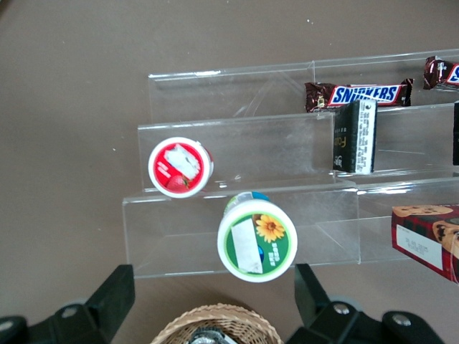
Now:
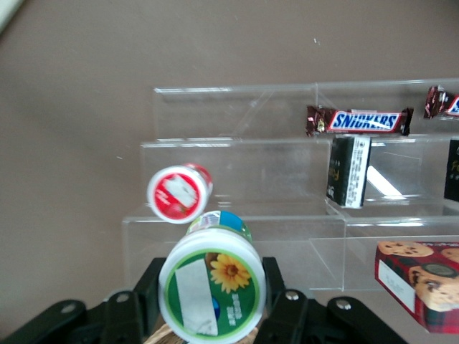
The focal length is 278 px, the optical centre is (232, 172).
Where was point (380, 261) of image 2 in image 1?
[397, 225]
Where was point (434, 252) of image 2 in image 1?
[454, 210]
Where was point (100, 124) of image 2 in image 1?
[92, 115]
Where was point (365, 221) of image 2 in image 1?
[377, 187]
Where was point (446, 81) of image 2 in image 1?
[442, 52]
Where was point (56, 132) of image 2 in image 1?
[46, 125]
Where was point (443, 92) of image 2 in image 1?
[441, 62]
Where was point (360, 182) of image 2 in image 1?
[369, 146]
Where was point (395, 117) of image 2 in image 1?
[395, 88]
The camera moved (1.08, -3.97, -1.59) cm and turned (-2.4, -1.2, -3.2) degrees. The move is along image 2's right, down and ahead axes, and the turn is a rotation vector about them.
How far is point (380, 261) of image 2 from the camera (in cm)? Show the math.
Same point in image 1: (397, 225)
Lens distortion: small
Without the rotation = (397, 225) rotated by (2.4, 1.2, 3.2) degrees = (401, 223)
Disparity in y = 223 - 261 = -38 px
Pixels from centre = 223 - 172 = 51 px
Depth = (focal length * move down - pixels from centre * move ahead) / disparity = (278 * (-3.97) - 51 * (-1.59)) / (-38) = (-1103.66 - (-81.09)) / (-38) = -1022.57 / (-38) = 26.9 cm
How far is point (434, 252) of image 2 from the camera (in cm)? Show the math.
Same point in image 1: (454, 210)
Lens distortion: small
Without the rotation = (454, 210) rotated by (2.4, 1.2, 3.2) degrees = (460, 211)
Disparity in y = 211 - 252 = -41 px
Pixels from centre = 211 - 172 = 39 px
Depth = (focal length * move down - pixels from centre * move ahead) / disparity = (278 * (-3.97) - 39 * (-1.59)) / (-41) = (-1103.66 - (-62.01)) / (-41) = -1041.65 / (-41) = 25.4 cm
